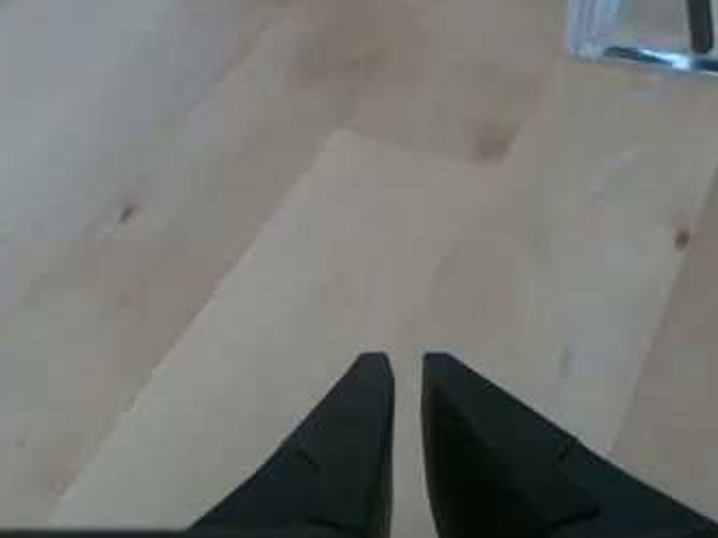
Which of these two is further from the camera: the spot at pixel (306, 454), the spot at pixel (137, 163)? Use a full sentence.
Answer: Of the spot at pixel (306, 454) and the spot at pixel (137, 163), the one farther from the camera is the spot at pixel (137, 163).
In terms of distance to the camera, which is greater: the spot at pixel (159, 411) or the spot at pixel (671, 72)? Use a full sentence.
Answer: In terms of distance to the camera, between the spot at pixel (159, 411) and the spot at pixel (671, 72) the larger belongs to the spot at pixel (671, 72).
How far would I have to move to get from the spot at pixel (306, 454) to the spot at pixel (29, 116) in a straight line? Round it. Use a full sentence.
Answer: The distance separating the spot at pixel (306, 454) and the spot at pixel (29, 116) is roughly 0.20 m.
